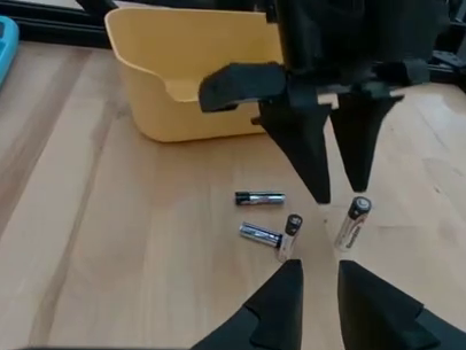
**Question:** To keep a napkin apart from the battery at 359,208, which side of the photo, left or right, should it be placed on?
**Answer:** left

**Question:** Which of right or left would make the claim 'the battery at 359,208 isn't on the gripper's ___' a lie, judging by the camera view?
**Answer:** right

